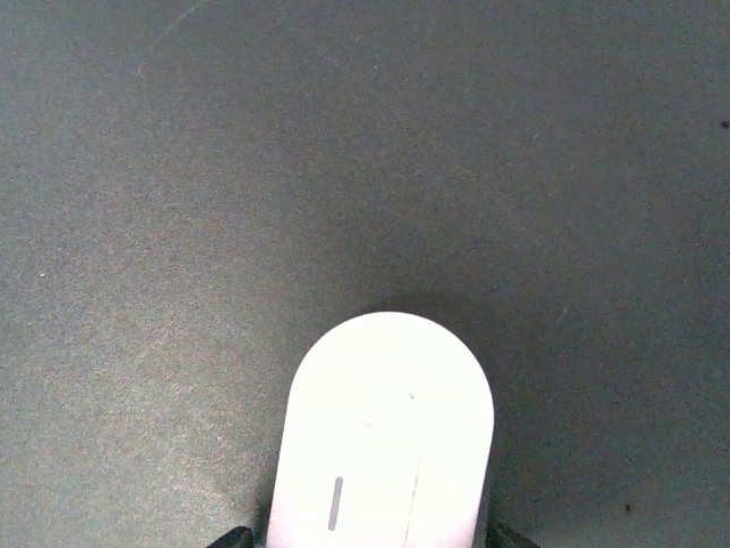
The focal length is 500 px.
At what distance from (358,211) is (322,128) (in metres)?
0.020

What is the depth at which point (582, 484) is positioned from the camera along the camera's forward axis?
10.9 cm

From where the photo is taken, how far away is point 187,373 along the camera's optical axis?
111 millimetres

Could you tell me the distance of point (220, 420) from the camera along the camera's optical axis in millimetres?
111

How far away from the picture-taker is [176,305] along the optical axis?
11.1 cm

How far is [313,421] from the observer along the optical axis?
0.309 ft

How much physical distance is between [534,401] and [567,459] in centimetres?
1.5

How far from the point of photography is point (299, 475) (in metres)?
0.094

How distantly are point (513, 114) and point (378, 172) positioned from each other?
0.032 metres

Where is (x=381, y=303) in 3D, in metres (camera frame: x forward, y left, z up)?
(0.109, -0.004, -0.006)

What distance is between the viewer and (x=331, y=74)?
0.355 ft

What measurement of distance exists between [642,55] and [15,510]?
17.5 centimetres

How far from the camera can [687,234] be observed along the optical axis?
106 millimetres

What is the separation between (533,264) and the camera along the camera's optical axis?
108 mm

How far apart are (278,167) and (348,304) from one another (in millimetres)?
34

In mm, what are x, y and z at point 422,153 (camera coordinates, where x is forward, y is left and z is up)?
(108, -13, 26)

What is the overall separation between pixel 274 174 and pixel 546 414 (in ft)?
0.263

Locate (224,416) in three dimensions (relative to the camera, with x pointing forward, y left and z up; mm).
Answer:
(111, 32, -32)
